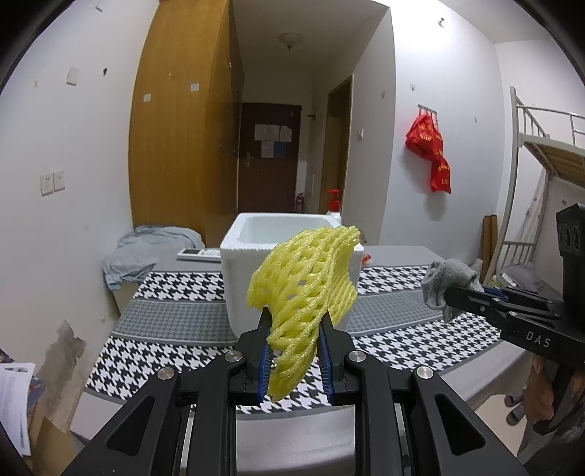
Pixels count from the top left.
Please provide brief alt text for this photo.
Black grippers, a yellow cloth and a white container in a room

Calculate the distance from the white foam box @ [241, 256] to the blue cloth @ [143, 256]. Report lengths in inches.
42.7 inches

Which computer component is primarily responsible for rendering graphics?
The graphics processing unit (GPU)

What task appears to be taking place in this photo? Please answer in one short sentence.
A gripper appears to be handling a yellow cloth near a white container.

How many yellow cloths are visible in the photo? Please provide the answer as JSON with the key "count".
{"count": 1}

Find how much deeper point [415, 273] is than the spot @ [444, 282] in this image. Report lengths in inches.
14.4 inches

